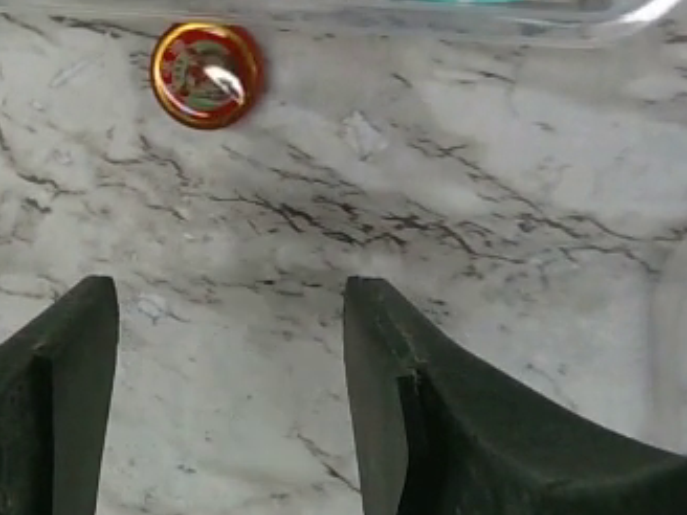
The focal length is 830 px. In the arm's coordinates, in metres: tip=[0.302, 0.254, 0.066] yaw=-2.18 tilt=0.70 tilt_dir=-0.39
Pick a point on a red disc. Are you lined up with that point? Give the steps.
Red disc: pixel (206, 61)
Where the gripper would land if lowered straight down: (274, 224)
Offset right in the picture ≈ -0.014 m
Offset up in the picture ≈ 0.039 m
Picture right, in the arm's axes = (cos(yaw), sin(yaw)) = (cos(-2.18), sin(-2.18)) = (-0.572, -0.820)
Picture up, in the arm's axes = (-sin(yaw), cos(yaw)) = (0.820, -0.572)
Move = offset right × picture right + offset up × picture up = -0.014 × (-0.572, -0.820) + 0.039 × (0.820, -0.572) = (0.040, -0.011) m
Target = tip + move = (0.302, 0.254) + (0.040, -0.011) = (0.342, 0.243) m
Length of the move = √(0.040² + (-0.011)²) = 0.041 m
Lined up (within 0.02 m)? 0.041 ≥ 0.02, so no
